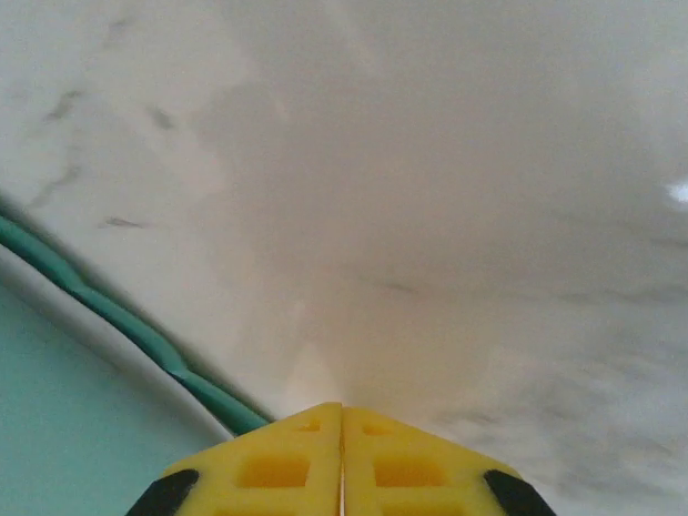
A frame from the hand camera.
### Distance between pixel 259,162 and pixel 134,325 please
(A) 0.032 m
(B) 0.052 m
(B)

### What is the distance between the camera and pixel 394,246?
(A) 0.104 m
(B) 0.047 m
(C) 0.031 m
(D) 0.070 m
(D)

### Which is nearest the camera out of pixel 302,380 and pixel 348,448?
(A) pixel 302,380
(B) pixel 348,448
(B)

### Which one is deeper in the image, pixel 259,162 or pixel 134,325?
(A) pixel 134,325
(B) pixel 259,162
(A)

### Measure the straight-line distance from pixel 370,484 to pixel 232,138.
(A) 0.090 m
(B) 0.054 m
(B)

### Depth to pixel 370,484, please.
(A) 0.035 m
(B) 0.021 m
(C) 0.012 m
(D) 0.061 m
(D)

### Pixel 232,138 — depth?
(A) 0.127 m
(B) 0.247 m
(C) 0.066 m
(C)

